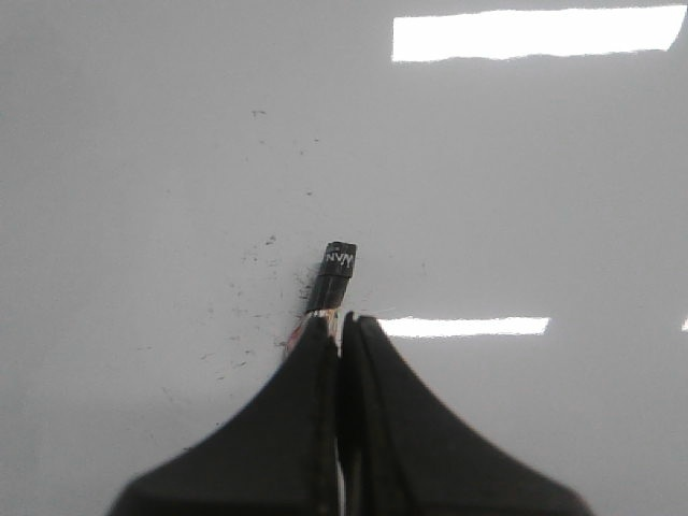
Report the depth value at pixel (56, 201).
35.2 centimeters
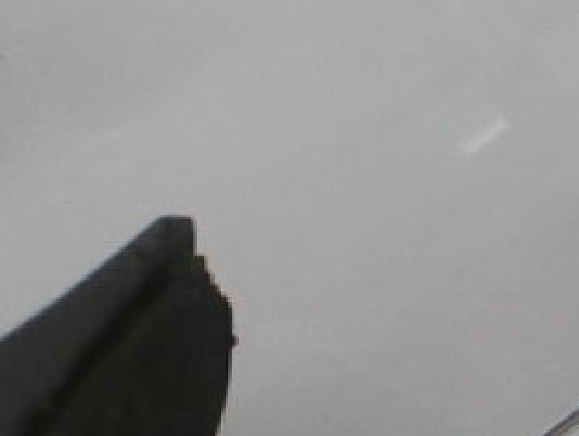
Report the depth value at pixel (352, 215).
37.6 centimeters
